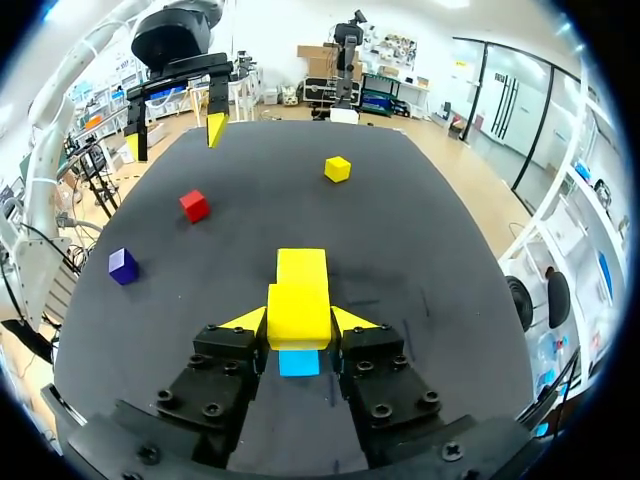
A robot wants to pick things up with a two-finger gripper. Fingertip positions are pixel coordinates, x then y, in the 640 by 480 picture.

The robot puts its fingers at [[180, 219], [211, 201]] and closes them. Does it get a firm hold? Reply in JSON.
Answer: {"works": true}

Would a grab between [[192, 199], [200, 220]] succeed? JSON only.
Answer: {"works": true}

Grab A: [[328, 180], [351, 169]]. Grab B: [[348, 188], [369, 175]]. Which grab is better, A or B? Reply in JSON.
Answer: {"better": "A", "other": "misses"}

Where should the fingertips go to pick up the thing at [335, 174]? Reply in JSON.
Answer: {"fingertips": [[319, 170], [355, 175]]}

